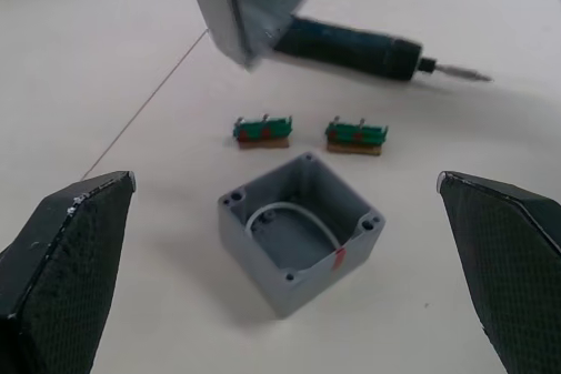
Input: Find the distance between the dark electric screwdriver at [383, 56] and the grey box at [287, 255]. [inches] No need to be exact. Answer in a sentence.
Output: Measured in 3D, the distance from the dark electric screwdriver at [383, 56] to the grey box at [287, 255] is 9 in.
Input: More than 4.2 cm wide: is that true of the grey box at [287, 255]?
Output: Yes.
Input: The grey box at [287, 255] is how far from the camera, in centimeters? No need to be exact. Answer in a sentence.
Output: From the viewpoint of this photo, the grey box at [287, 255] is 29 cm away.
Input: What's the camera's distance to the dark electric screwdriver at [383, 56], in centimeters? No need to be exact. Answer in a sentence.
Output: The depth of the dark electric screwdriver at [383, 56] is 42 cm.
